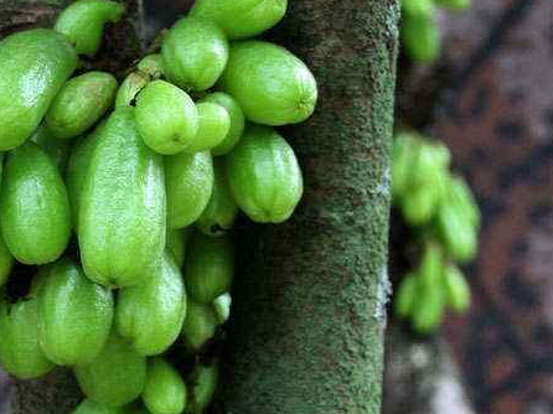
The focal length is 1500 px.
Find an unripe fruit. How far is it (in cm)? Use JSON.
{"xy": [14, 88], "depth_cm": 55.1}
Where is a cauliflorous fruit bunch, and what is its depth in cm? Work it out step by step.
Pixel: (432, 231)
Opposite edges: (424, 136), (439, 322)
Size in the image = √((439 - 424)² + (322 - 136)²) = 187 px
True size ≈ 13.9 cm
Depth = focal length × true size / size in the image = 1500 × 13.9 / 187 = 111.5 cm
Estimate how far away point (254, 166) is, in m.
0.567
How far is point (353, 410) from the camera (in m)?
0.611
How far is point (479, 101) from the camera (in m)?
1.559
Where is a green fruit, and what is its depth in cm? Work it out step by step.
Pixel: (122, 206)
Opposite edges: (119, 286), (124, 107)
Size in the image = √((124 - 119)² + (286 - 107)²) = 179 px
True size ≈ 6.4 cm
Depth = focal length × true size / size in the image = 1500 × 6.4 / 179 = 53.6 cm
